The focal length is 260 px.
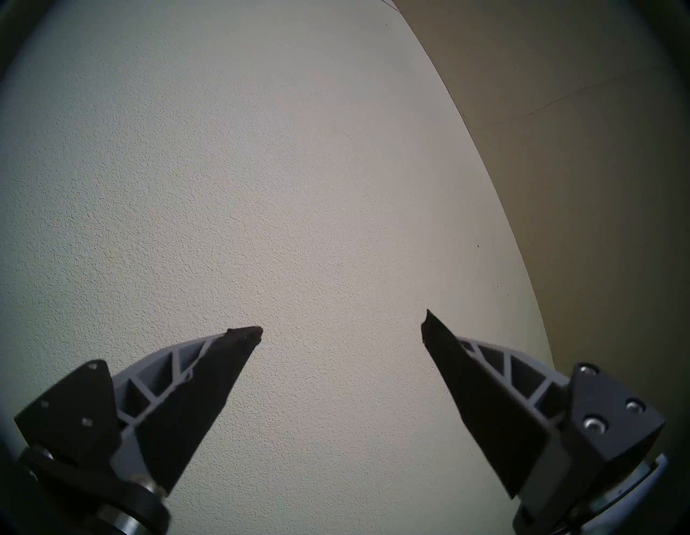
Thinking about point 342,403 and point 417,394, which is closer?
point 342,403

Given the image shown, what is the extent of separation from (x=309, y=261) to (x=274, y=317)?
11.3cm

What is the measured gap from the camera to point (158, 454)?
0.178 ft

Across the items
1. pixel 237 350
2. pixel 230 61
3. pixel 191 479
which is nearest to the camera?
pixel 237 350

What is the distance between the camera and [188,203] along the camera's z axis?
32.0cm

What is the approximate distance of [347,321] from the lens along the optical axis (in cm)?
45.2

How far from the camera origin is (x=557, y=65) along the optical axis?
42.67 inches

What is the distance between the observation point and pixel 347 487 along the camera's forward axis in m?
0.362

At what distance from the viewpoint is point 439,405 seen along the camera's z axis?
57.8 cm

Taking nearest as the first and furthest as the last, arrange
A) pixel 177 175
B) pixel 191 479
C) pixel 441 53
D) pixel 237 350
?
pixel 237 350
pixel 191 479
pixel 177 175
pixel 441 53

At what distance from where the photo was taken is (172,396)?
0.201 feet

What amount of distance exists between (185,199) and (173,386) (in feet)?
1.046

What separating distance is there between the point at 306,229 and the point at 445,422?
55.4 cm

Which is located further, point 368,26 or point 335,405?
point 368,26

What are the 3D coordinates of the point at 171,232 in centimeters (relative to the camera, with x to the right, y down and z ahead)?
(-20.3, -3.5, 29.7)

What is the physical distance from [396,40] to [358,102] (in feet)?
2.636

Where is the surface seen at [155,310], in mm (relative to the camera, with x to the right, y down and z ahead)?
(-203, 52, 266)

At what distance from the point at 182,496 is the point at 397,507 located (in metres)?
0.396

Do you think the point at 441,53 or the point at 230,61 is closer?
the point at 230,61

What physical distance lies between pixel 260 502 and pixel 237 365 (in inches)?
12.84

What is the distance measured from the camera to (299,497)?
30.9 centimetres

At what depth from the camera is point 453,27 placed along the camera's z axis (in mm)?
1282

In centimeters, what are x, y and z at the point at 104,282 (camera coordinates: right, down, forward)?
(-24.5, 2.1, 23.6)
